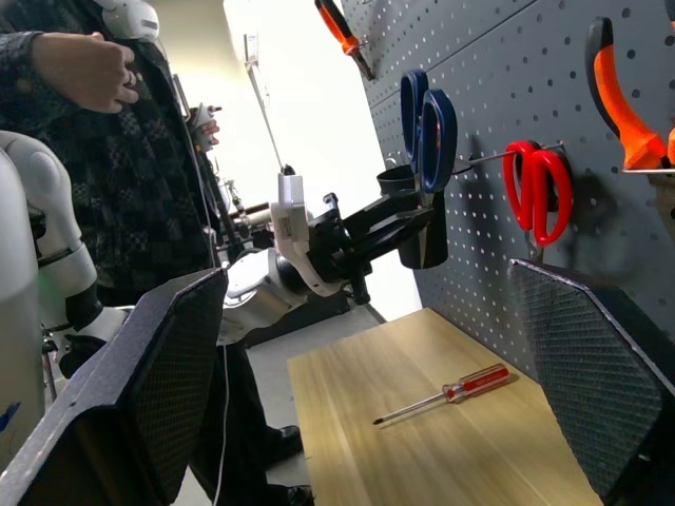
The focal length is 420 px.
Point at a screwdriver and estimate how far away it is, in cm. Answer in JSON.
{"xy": [493, 376], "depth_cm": 51.5}
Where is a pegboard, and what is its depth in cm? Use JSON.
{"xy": [504, 58], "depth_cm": 35.6}
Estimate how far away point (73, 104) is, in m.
0.59
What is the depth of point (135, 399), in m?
0.06
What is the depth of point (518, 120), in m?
0.37
